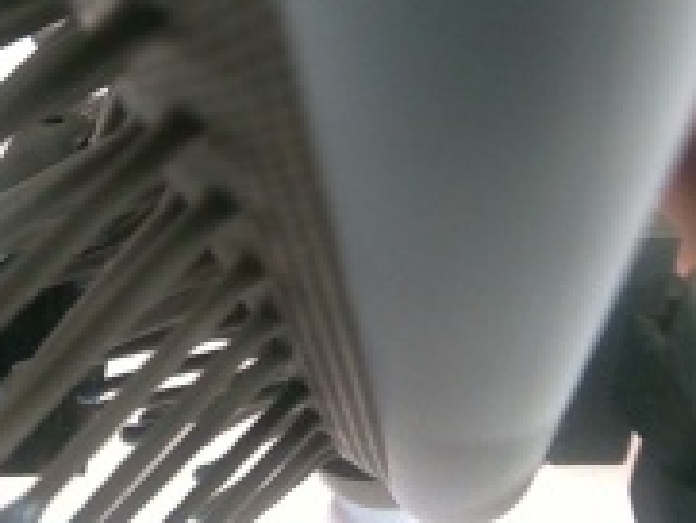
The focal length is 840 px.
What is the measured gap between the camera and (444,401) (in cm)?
7.7

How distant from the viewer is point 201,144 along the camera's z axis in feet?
0.199

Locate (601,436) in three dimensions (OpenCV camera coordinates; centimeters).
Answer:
(2.7, 1.9, 9.7)

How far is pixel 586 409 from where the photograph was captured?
0.095 metres

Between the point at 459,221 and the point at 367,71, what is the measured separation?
0.046 ft

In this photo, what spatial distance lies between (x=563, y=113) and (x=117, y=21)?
3.0 centimetres

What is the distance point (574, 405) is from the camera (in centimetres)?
9.5

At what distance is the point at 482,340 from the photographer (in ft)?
0.228

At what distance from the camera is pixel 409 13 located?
0.047 m

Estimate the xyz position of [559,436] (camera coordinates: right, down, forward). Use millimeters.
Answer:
(23, 19, 97)

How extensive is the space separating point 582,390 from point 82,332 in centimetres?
5.5

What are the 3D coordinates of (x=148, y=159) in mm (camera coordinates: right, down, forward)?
(-15, -8, 61)

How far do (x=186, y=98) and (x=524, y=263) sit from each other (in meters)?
0.027

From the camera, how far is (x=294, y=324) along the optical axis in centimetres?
7.6

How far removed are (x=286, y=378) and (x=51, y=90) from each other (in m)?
0.041

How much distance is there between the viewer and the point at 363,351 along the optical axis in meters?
0.071

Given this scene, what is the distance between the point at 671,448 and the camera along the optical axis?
0.084 metres
